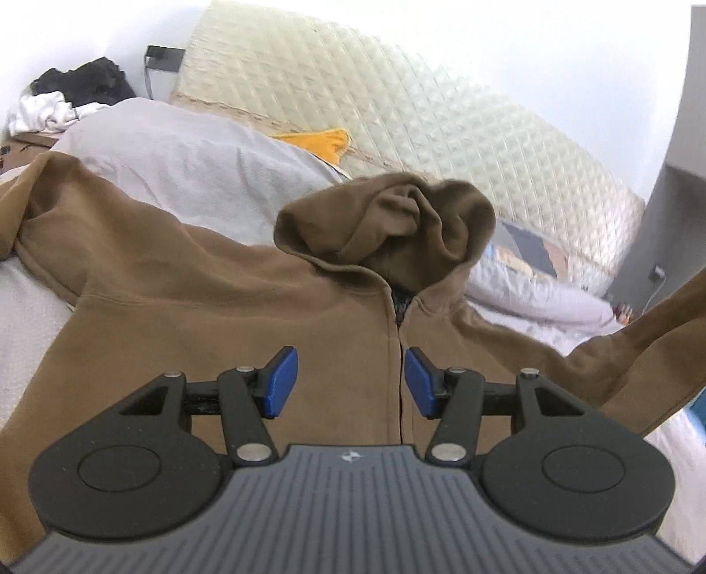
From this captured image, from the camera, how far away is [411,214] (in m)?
0.476

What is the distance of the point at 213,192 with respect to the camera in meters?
0.551

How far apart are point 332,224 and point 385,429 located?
0.959ft

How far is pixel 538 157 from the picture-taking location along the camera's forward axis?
904mm

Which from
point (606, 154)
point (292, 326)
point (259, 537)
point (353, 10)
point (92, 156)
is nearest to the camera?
point (259, 537)

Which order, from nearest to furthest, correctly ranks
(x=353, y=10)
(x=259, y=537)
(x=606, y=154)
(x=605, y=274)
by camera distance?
(x=259, y=537) < (x=353, y=10) < (x=606, y=154) < (x=605, y=274)

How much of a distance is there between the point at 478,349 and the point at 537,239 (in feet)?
2.221

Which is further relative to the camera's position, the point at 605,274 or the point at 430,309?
the point at 605,274

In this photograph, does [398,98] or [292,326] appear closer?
[292,326]

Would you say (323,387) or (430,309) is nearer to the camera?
(323,387)

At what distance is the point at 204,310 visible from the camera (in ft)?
0.977

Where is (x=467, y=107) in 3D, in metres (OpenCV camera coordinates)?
(0.336, -0.507, 0.847)

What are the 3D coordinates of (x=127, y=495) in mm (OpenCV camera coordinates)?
(-40, 38, 39)

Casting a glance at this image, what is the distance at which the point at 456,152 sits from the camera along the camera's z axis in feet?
2.936

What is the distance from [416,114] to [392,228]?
0.567 metres

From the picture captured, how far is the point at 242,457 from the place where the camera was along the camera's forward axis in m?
0.057

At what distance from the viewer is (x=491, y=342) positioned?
0.468m

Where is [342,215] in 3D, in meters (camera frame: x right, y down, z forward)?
(-0.015, -0.089, 0.459)

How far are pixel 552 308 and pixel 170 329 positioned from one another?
73.7 cm

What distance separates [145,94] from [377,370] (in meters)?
1.174

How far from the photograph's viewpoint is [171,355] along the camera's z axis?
0.780ft

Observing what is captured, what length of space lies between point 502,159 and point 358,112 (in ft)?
1.502

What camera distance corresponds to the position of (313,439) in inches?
9.19
